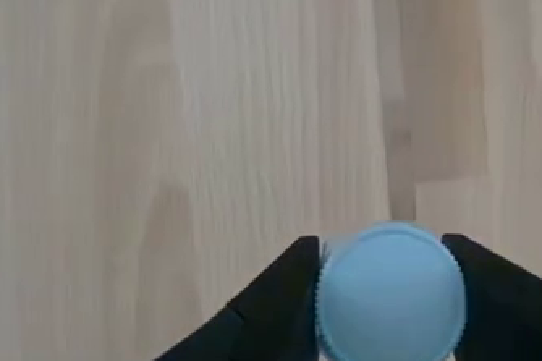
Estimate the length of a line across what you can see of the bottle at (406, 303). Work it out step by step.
Real size ≈ 2.4 cm
Opposite edges: (316, 303), (465, 303)
Size in pixels = 465 - 316 = 149 px
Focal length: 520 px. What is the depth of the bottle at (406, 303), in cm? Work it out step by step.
Distance = focal length · real size / size in pixels = 520 · 2.4 / 149 = 8.4 cm
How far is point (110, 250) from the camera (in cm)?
22.5
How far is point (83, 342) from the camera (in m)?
0.225
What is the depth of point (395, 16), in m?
0.292
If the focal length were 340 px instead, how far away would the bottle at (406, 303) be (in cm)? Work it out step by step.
Distance = focal length · real size / size in pixels = 340 · 2.4 / 149 = 5.5 cm
